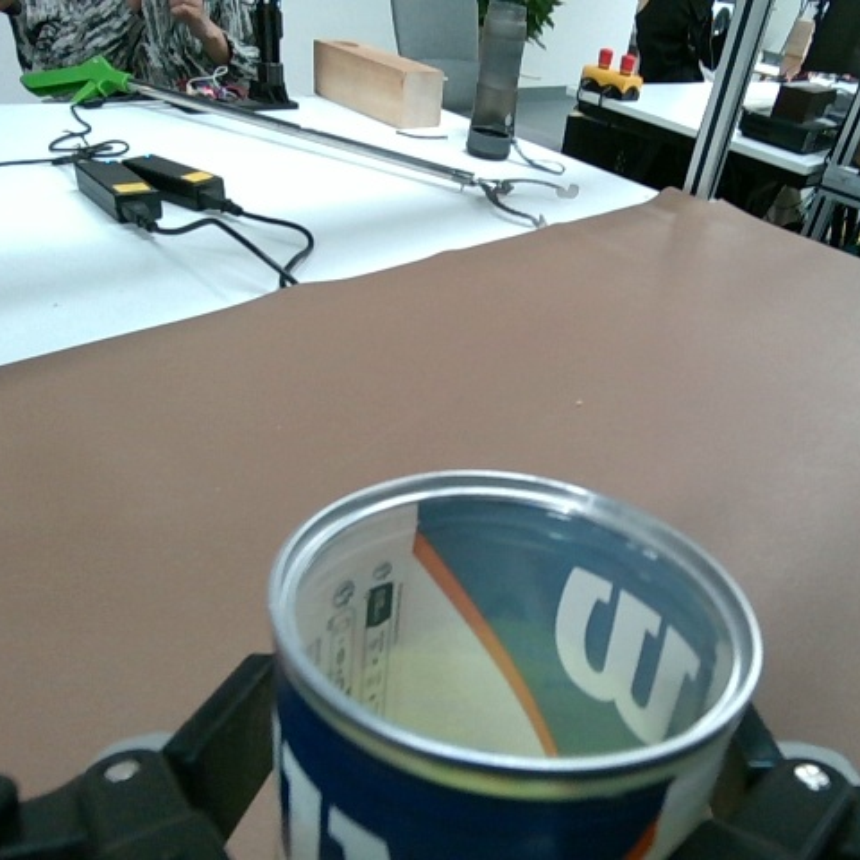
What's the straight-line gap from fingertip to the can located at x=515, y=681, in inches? 0.4 in from the fingertips.
